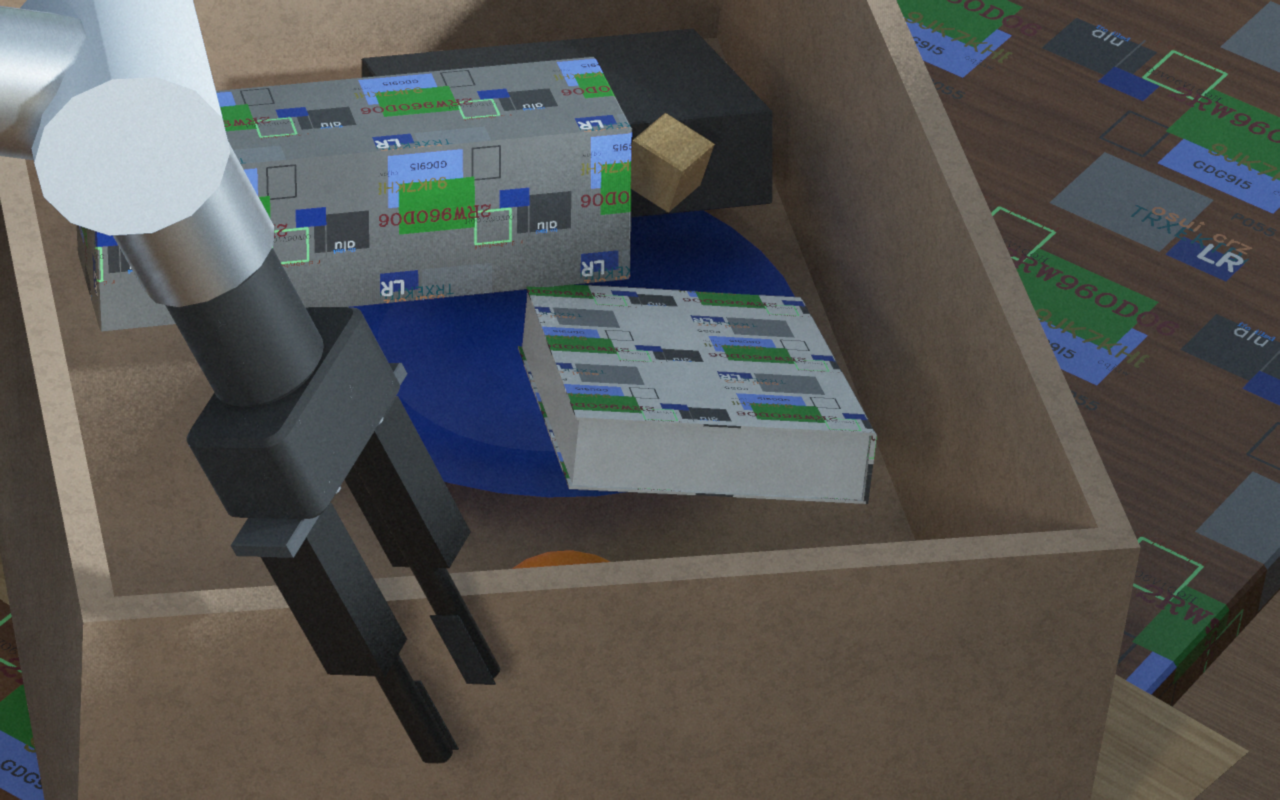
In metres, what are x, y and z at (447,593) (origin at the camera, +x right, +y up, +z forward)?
(-0.068, -0.068, 1.774)

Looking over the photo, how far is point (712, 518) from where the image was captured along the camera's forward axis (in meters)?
2.157

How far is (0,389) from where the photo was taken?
6.750 ft

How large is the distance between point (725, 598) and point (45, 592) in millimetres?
267

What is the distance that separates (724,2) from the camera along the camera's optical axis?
7.964ft

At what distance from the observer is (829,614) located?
6.199 feet

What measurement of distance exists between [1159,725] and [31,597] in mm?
468

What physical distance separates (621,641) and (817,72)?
18.36 inches

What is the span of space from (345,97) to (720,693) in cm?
33.4

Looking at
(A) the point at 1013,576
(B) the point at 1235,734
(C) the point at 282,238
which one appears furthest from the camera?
(B) the point at 1235,734

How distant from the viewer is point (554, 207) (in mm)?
2073

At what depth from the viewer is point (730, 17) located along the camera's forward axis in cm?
241.8

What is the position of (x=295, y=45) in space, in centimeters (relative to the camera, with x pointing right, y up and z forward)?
(-16.4, 16.9, 239.6)

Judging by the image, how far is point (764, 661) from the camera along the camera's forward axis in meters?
1.898

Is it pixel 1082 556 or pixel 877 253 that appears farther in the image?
pixel 877 253

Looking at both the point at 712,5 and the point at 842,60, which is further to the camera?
the point at 712,5

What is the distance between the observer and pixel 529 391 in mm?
2208
